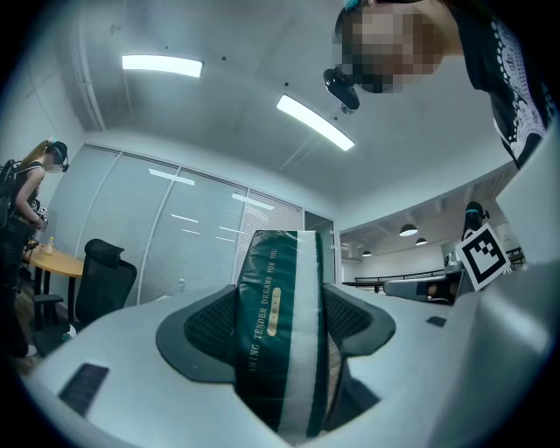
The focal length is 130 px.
Q1. What's the range from the camera to point (194, 171), in m? A rough figure will do. Number only.
A1. 1.7

Q2. For point (360, 264) and point (352, 186), which is farther from the camera?
A2. point (360, 264)

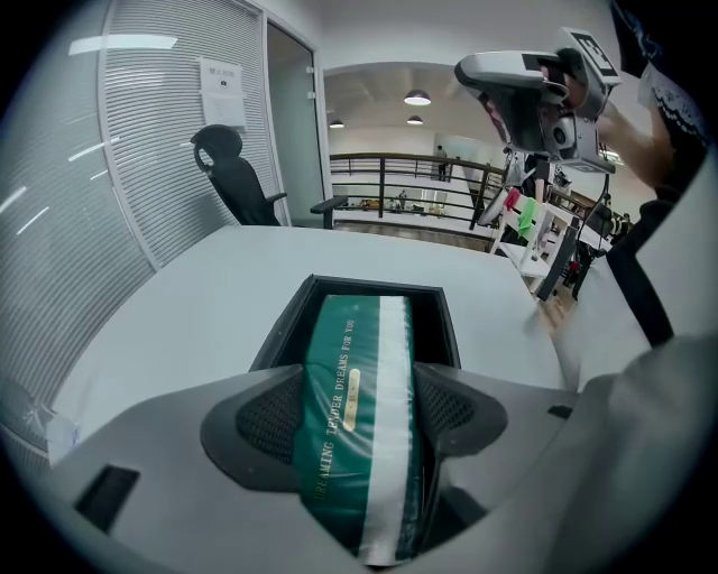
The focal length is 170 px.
Q3. What's the range from the camera to point (407, 133), in m? A rough figure will do. Number only.
A3. 3.3

Q4. For point (380, 138) and point (342, 202), which is farther from the camera?
A4. point (380, 138)

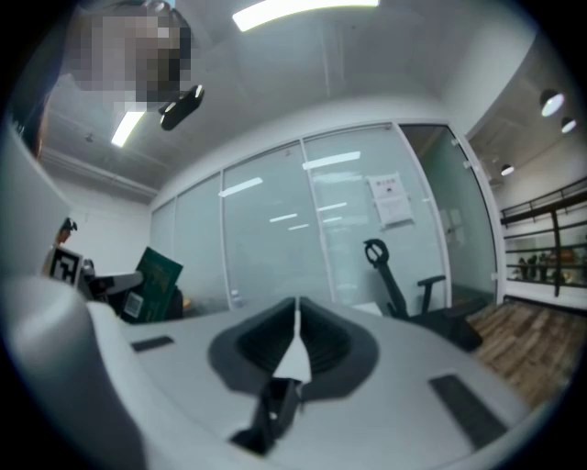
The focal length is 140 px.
Q5. What's the range from the camera to point (298, 210), in m? A rough figure will do. Number only.
A5. 1.3

Q6. For point (279, 229) and point (191, 287), which is farther from the camera?
A6. point (191, 287)

